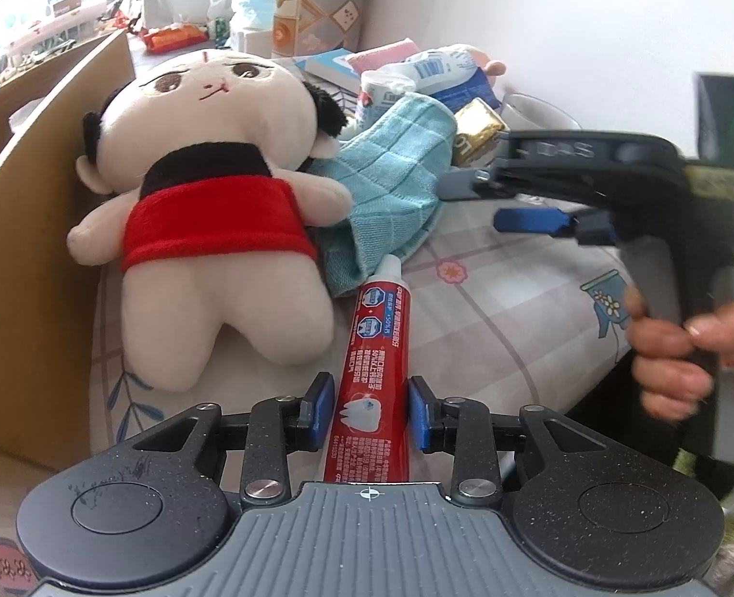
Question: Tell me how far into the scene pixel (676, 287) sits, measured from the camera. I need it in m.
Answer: ~0.11 m

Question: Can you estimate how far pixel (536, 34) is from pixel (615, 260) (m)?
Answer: ~0.33 m

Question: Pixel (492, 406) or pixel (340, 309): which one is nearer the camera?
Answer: pixel (492, 406)

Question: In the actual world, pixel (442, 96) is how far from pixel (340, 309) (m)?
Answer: ~0.23 m

